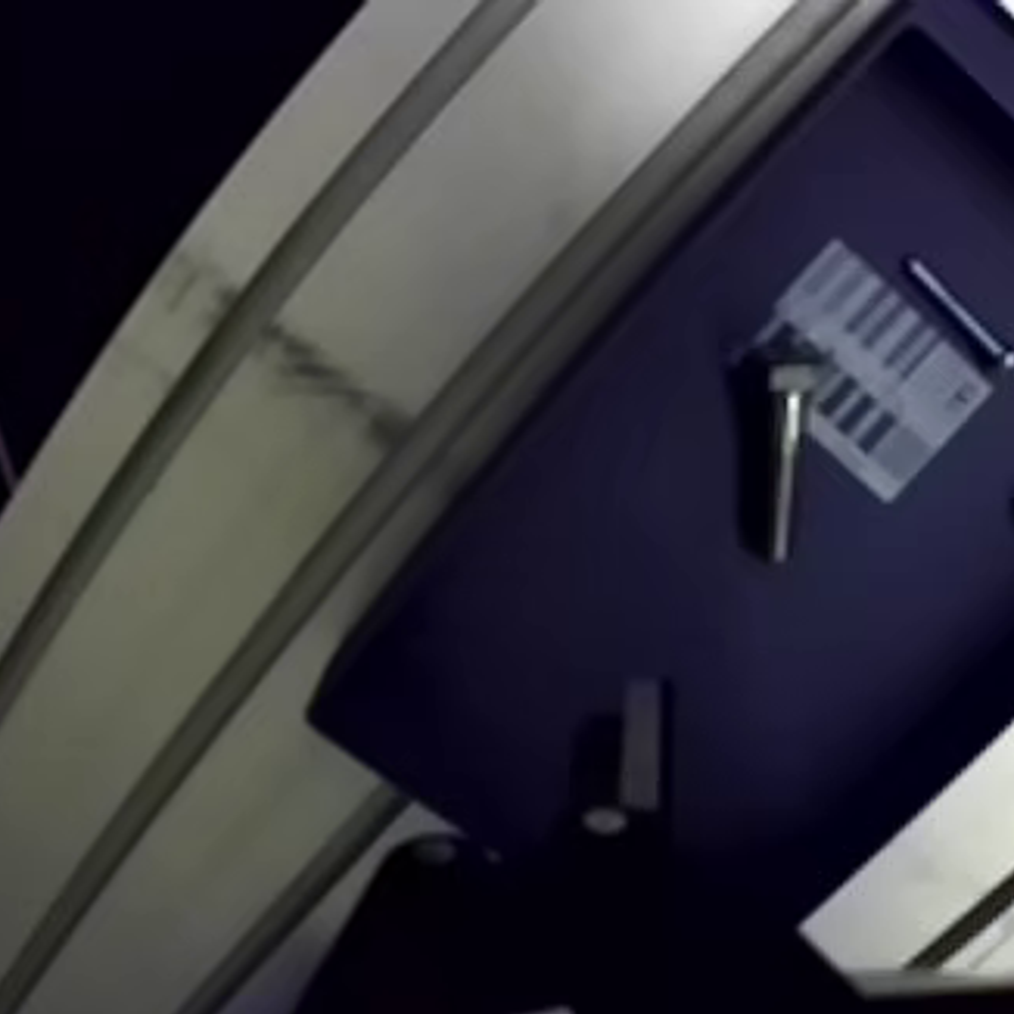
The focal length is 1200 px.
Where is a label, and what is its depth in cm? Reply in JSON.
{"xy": [903, 387], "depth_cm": 25.8}
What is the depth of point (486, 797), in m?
0.275
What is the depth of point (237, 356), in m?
0.257
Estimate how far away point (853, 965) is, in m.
0.328
